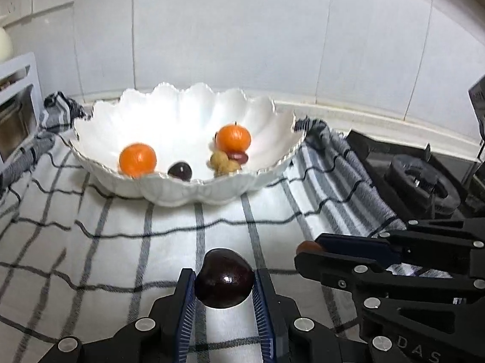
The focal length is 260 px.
If the camera were centred on the dark plum at (x=225, y=279) and should pan to centre the gas stove burner at (x=419, y=182), which pan direction would be an error, right or left?
Answer: left
If columns are counted from the image's left edge, is the dark plum at (x=225, y=279)'s column number minus the gas stove burner at (x=419, y=182)'s negative or positive?
Answer: negative
Assuming identical actual sizes, which would cover fewer pixels: the gas stove burner at (x=419, y=182) or the dark plum at (x=225, y=279)?
Answer: the gas stove burner
If a waterline drawn on the image rose steadily from its bottom edge, which of the gas stove burner at (x=419, y=182) or the dark plum at (x=225, y=279) would it reach first?
Answer: the dark plum
